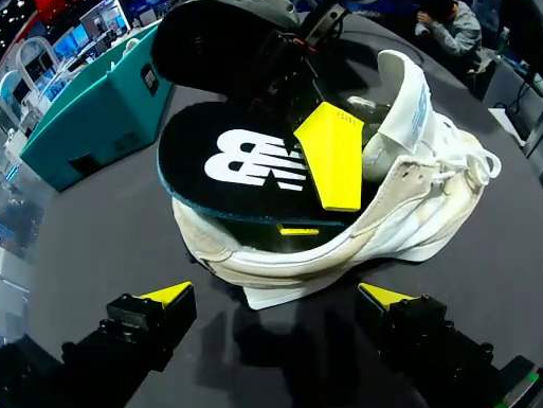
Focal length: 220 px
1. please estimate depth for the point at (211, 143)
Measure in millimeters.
75 mm.
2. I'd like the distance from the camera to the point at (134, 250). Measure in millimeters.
224 mm.
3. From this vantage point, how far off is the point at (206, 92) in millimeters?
358 mm.
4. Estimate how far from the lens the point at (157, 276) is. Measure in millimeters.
205 mm.
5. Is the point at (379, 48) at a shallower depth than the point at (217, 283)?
No.
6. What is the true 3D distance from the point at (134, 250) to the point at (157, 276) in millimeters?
49 mm.
